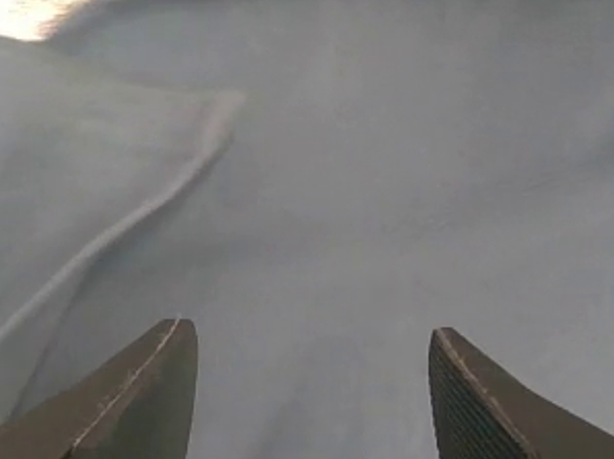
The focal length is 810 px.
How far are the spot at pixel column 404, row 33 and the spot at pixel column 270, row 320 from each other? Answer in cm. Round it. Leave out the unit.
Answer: 10
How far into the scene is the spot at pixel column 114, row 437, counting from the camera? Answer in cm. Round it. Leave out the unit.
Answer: 10
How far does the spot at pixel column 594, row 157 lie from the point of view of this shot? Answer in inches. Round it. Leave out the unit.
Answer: 11
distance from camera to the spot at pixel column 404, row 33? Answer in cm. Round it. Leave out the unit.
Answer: 26
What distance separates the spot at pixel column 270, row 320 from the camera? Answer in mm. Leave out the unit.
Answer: 254
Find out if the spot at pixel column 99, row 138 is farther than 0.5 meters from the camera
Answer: Nope.
